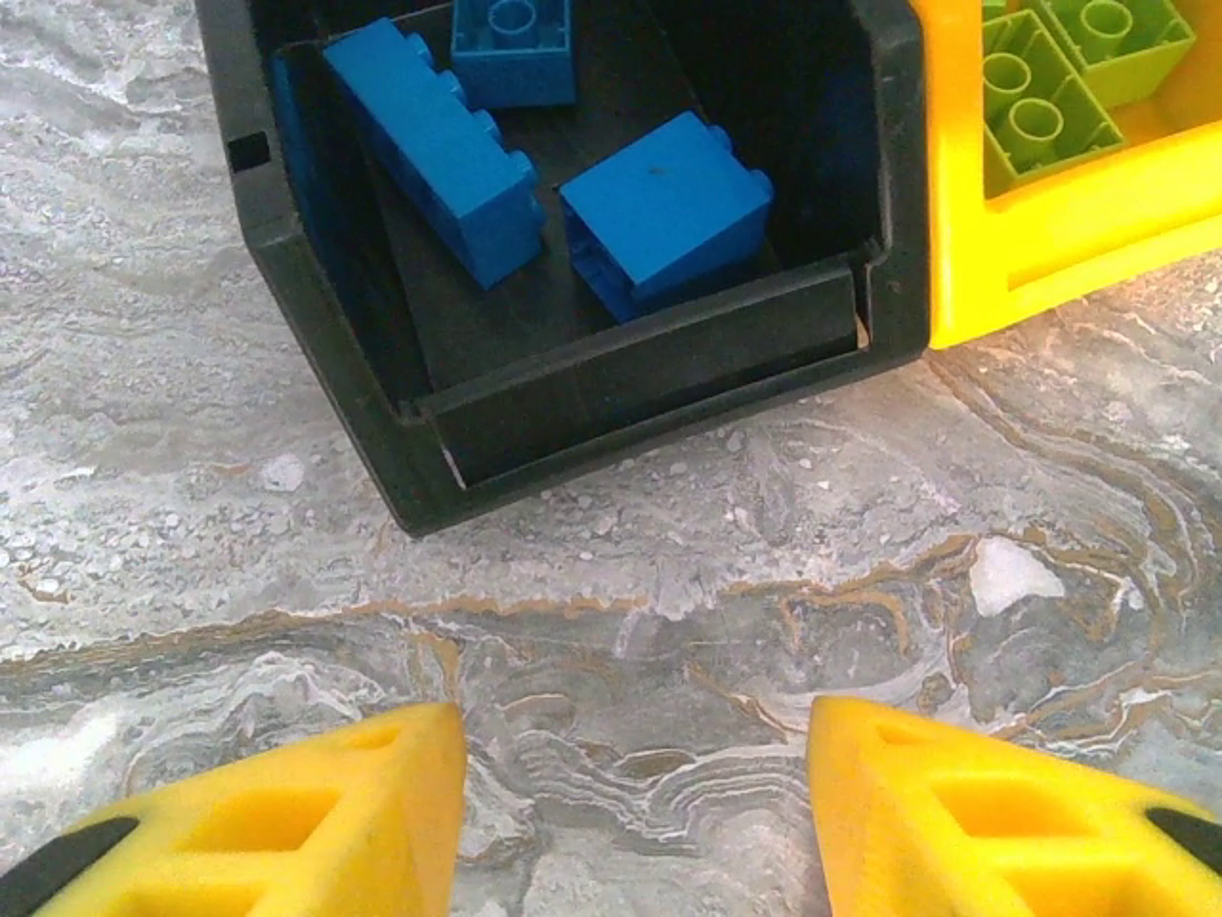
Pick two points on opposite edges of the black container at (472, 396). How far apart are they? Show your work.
True span ≈ 12.5 cm
Edges: (260, 266), (928, 266)
Span in the image = 928 - 260 = 668 px
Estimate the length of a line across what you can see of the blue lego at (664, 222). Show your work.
True span ≈ 5.2 cm
Edges: (578, 274), (752, 170)
Span in the image = sqrt((752 - 578)^2 + (274 - 170)^2) = 203 px
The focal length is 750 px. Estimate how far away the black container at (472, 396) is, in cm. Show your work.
Distance from the camera = focal length * true span / span in the image = 750 * 12.5 / 668 = 14.0 cm
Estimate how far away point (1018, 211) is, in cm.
15.2
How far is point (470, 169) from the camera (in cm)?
17.6
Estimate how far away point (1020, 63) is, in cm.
19.2
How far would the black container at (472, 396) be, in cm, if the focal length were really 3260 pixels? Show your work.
Distance from the camera = focal length * true span / span in the image = 3260 * 12.5 / 668 = 61.0 cm
